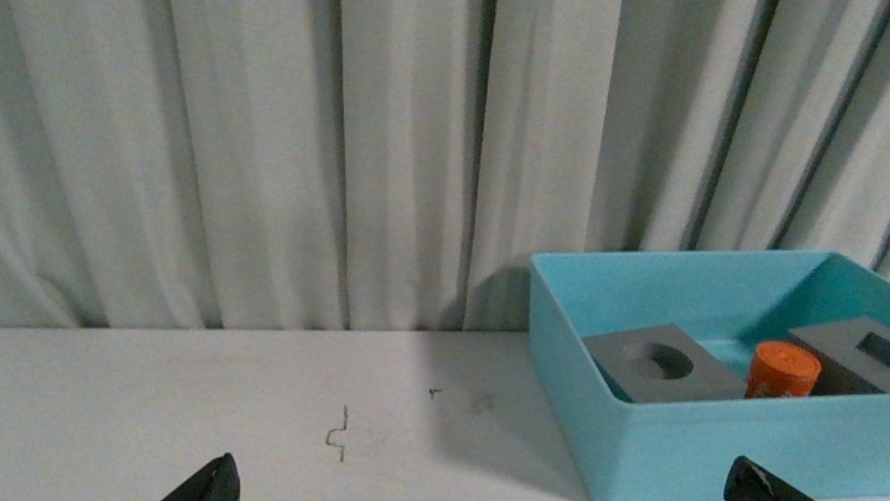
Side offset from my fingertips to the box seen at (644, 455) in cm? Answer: Right 14.6 cm.
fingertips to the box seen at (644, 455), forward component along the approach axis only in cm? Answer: 23.1 cm.
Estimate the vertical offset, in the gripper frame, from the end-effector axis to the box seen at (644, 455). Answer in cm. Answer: Down 20.1 cm.
